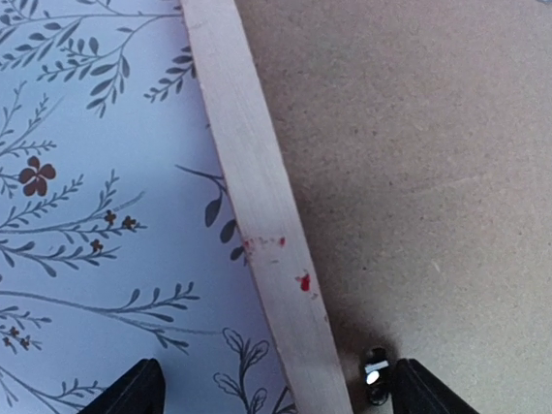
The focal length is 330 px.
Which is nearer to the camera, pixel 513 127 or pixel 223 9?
pixel 223 9

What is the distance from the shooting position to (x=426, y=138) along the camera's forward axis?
11.1 centimetres

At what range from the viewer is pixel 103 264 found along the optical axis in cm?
9.4

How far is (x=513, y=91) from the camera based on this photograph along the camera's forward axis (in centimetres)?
12.0

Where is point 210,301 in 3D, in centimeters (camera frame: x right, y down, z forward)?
(-2.0, 2.9, 9.8)

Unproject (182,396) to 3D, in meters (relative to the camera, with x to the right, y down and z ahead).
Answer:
(-0.031, 0.063, 0.095)

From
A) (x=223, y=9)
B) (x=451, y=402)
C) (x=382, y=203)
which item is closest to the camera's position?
(x=451, y=402)

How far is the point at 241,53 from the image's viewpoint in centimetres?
8.7

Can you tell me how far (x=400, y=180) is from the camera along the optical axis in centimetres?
10.9

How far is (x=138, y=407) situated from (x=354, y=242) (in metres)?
0.083

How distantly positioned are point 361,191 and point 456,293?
0.056m

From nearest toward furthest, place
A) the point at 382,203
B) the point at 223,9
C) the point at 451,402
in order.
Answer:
the point at 451,402, the point at 223,9, the point at 382,203

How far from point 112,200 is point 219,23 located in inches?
2.47

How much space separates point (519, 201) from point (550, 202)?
26mm

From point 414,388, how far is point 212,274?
68 millimetres

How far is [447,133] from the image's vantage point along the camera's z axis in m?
0.112

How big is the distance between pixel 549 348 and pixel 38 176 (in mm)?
240

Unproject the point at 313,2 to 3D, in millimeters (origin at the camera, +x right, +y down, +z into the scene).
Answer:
(14, -76, 107)

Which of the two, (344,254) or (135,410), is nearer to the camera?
(135,410)

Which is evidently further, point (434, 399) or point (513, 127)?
point (513, 127)

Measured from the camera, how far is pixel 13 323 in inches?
3.43

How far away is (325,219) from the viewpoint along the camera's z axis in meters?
0.104

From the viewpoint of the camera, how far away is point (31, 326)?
0.088m
